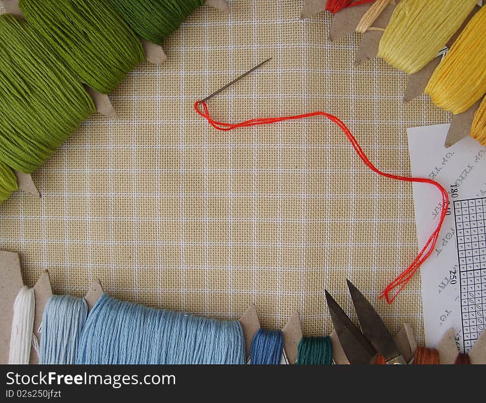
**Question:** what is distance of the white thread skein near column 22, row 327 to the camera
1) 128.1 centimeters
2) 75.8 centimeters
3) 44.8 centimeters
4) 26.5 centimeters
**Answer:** 4

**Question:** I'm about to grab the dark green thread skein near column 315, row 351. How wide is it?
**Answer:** 1.4 centimeters

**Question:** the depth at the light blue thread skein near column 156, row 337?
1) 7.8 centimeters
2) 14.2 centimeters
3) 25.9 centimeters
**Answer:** 3

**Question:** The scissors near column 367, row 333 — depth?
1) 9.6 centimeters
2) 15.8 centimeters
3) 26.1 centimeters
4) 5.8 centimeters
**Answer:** 3

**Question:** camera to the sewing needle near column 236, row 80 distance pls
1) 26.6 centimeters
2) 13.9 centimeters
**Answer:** 1

